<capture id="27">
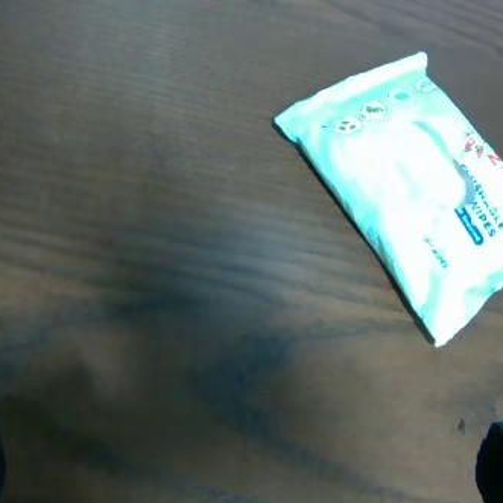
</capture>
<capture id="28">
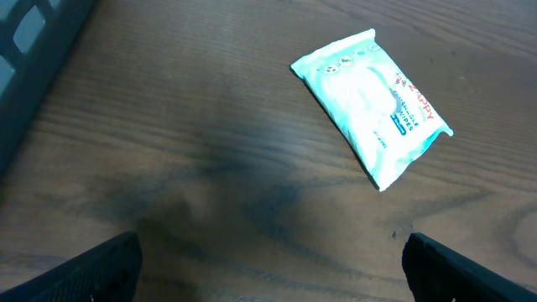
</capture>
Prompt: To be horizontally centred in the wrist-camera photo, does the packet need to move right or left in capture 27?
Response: Left

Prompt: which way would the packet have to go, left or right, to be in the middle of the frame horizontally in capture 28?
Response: Left

